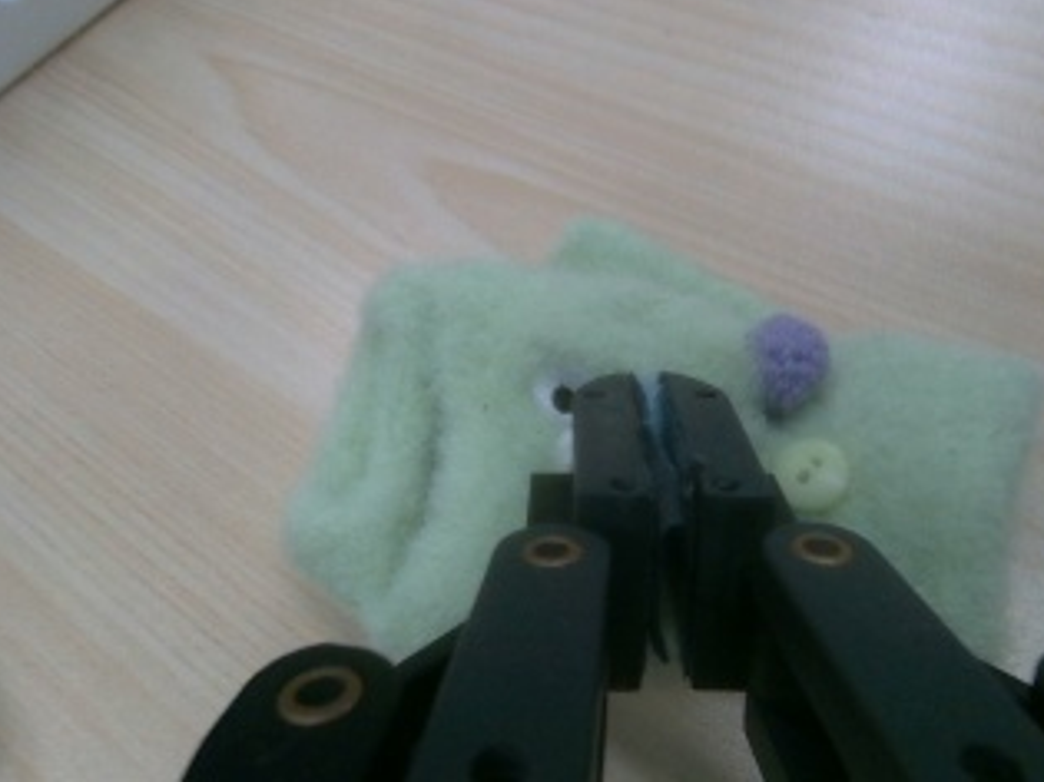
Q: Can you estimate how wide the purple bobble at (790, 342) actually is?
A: Approx. 1.0cm
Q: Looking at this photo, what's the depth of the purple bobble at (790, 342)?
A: Approx. 10.8cm
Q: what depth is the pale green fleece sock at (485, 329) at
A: Approx. 13.0cm
